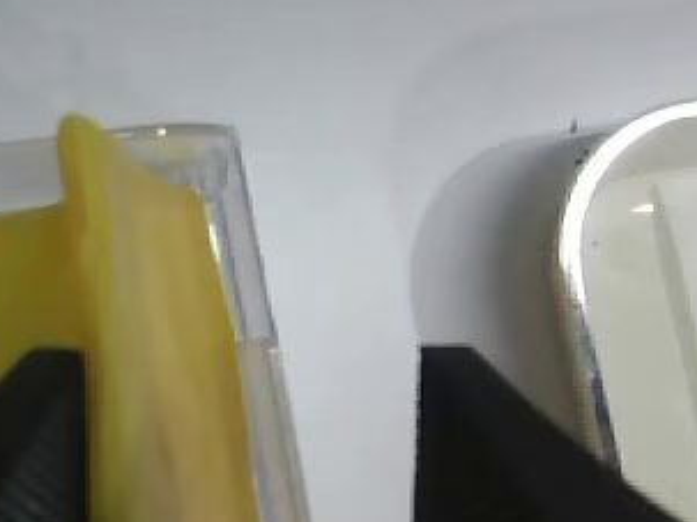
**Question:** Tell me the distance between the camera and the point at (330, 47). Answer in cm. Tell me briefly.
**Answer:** Somewhere near 22.2 cm.

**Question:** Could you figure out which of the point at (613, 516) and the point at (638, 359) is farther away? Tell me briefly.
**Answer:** The point at (638, 359), it's more distant.

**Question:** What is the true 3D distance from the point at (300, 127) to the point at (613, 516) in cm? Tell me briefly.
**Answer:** ~14.3 cm

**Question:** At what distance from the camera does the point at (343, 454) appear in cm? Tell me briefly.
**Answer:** Depth: 21.8 cm.

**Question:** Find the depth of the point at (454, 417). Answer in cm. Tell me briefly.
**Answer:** It's about 10.3 cm away.

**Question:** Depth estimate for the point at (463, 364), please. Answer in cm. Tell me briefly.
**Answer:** 11.4 cm or so.

